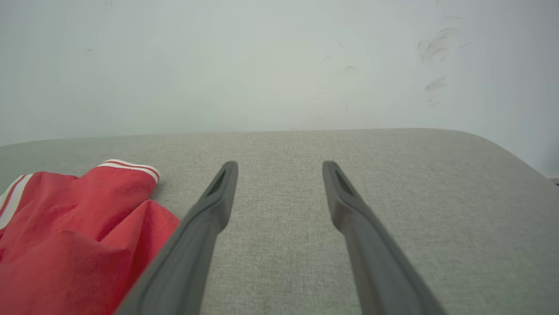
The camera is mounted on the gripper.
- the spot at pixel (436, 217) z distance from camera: 8.0 inches
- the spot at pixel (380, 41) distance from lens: 18.6 inches
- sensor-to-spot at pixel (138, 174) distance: 9.1 inches
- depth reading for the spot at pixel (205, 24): 18.9 inches
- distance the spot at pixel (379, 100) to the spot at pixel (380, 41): 5.5 inches
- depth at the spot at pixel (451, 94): 20.4 inches
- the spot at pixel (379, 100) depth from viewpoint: 21.3 inches
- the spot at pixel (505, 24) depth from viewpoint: 16.9 inches
